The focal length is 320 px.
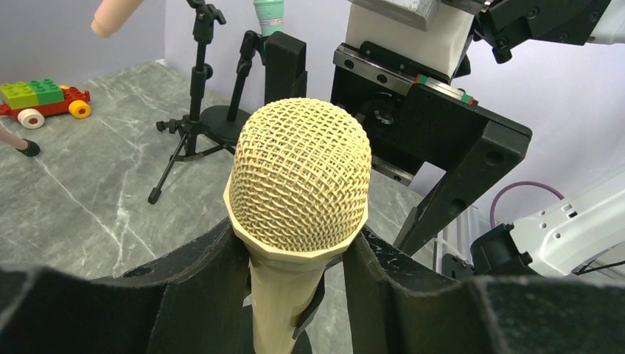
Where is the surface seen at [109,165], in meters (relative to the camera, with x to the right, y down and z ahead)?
(-0.294, -0.020, 0.459)

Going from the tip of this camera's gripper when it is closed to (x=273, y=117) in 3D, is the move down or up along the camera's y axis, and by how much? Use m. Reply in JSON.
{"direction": "up", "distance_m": 0.036}

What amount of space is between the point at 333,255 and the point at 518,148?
0.10 m

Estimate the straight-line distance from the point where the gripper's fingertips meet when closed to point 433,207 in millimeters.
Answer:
77

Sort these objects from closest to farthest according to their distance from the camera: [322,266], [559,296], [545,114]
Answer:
1. [559,296]
2. [322,266]
3. [545,114]

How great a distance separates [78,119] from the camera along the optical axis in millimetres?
504

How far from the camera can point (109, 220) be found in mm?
395

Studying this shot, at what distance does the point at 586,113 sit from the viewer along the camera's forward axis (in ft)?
1.74

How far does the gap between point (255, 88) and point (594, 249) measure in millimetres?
636

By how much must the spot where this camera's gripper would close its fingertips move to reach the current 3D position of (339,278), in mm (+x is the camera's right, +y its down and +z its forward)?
(45, 122, 297)

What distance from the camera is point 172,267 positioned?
80 mm

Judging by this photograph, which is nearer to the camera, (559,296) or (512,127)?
(559,296)

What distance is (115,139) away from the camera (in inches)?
19.70

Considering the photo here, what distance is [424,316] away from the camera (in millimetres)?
47

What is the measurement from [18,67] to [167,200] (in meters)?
0.31

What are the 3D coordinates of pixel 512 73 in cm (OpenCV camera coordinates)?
(34.2, -18.0, 53.6)

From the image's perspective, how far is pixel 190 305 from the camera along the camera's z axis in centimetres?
6.9

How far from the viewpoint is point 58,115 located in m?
0.50

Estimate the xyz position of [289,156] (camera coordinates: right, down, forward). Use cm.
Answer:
(-0.6, -0.6, 8.9)

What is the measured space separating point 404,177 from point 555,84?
0.48 metres

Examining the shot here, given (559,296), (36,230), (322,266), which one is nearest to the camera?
(559,296)

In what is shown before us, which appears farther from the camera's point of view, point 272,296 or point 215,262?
point 272,296

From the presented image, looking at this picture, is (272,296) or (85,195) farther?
(85,195)

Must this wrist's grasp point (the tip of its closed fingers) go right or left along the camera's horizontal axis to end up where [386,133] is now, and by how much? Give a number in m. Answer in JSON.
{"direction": "right", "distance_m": 0.052}

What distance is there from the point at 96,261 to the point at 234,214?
342 millimetres

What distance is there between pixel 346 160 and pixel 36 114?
54.9cm

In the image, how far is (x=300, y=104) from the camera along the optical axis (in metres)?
0.10
